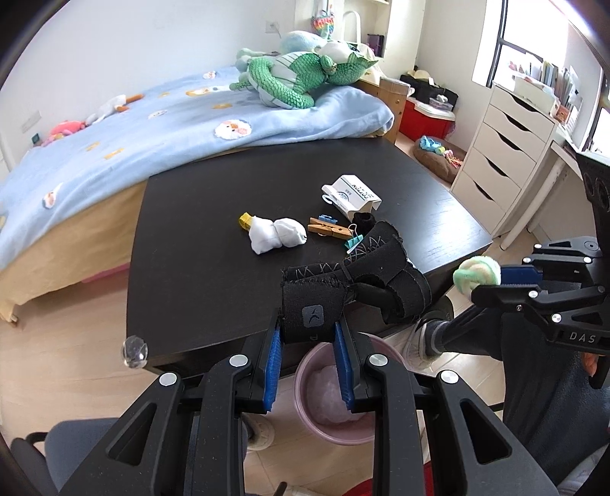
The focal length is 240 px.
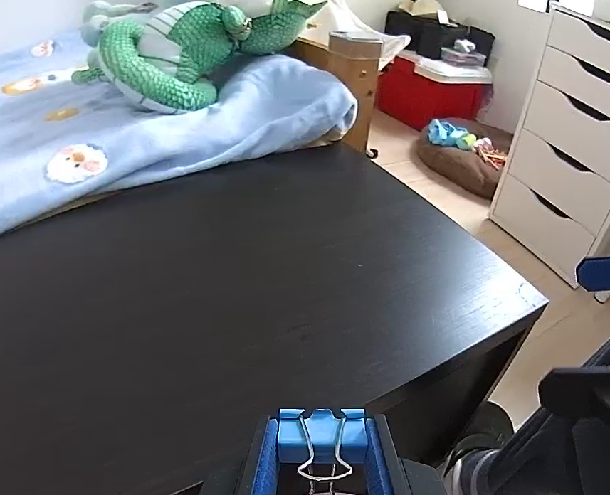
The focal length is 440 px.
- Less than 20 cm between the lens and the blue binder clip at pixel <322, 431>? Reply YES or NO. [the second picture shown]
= YES
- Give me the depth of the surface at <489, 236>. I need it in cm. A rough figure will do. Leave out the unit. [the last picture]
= 120
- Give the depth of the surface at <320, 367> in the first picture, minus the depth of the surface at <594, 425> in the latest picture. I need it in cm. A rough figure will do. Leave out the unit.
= 24
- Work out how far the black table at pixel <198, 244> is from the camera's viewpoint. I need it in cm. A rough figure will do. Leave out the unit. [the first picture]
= 30
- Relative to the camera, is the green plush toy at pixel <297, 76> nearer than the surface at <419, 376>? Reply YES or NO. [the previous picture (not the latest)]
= NO
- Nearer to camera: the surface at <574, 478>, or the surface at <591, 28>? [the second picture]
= surface at <574, 478>
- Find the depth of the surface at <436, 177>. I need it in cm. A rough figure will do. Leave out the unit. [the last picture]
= 145
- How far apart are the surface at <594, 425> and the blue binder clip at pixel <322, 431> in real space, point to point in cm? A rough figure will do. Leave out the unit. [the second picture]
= 29
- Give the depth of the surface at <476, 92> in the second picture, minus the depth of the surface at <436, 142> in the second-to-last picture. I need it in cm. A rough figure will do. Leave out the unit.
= 45
